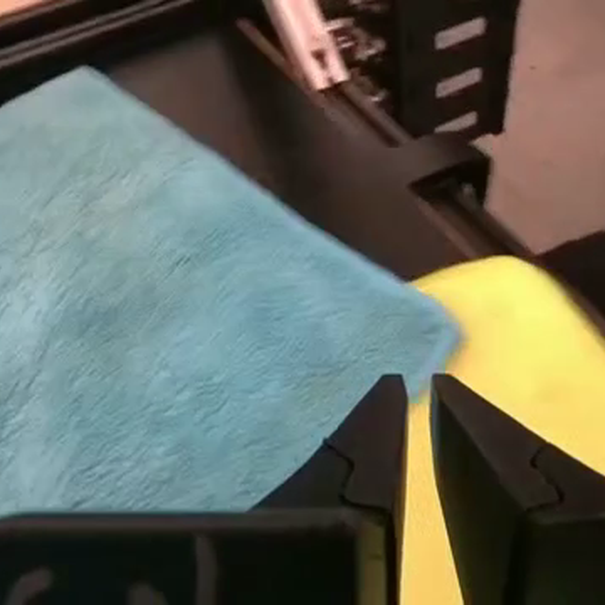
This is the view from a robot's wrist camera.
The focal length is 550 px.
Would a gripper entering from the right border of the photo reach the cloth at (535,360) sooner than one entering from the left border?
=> yes
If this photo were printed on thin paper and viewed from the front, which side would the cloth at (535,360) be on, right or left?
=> right
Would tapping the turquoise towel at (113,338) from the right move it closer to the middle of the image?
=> no
